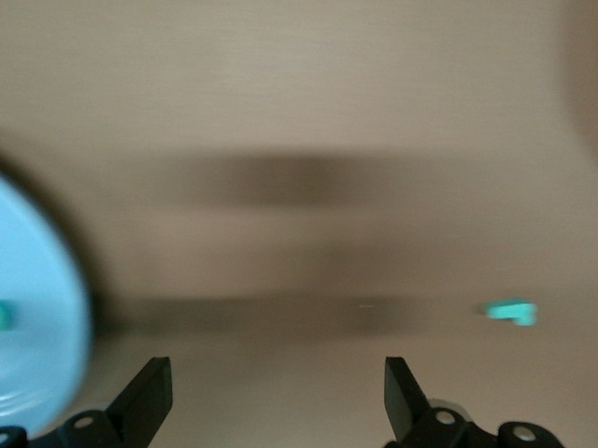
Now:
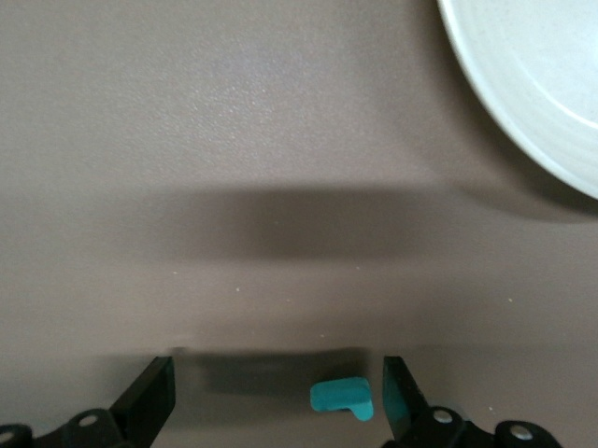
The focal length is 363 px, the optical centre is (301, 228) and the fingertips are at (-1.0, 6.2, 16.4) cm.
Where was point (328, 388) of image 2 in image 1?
[496, 304]
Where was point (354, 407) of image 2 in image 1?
[516, 316]
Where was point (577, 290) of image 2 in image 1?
out of view
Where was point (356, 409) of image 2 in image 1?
[515, 318]
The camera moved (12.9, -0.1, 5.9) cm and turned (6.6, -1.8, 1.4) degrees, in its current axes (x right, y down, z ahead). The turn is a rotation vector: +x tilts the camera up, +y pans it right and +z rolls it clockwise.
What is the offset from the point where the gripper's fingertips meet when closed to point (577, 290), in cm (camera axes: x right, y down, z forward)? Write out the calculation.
Match in image 1: out of view, so can't triangulate
Depth by eye ~ 15.2 cm
Right of the camera ~ 11.7 cm
Down from the camera ~ 2.7 cm
From the fingertips = (right, down, depth) - fingertips = (11.7, 2.7, 15.2) - (-1.0, 6.2, 16.4) = (12.7, -3.5, -1.2) cm
Between the fingers? no
